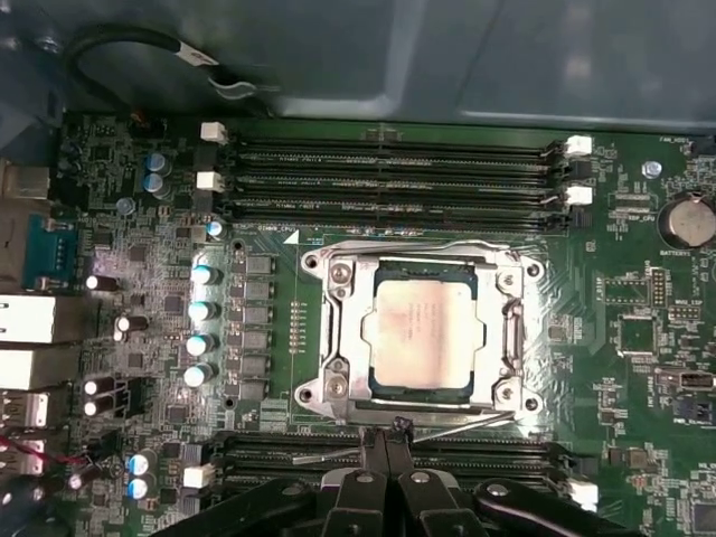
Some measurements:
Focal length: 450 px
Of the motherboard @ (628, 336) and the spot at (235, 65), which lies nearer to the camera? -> The spot at (235, 65).
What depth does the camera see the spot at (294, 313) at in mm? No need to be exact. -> ~189 mm.
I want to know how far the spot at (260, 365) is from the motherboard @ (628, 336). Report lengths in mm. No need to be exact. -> ~157 mm.
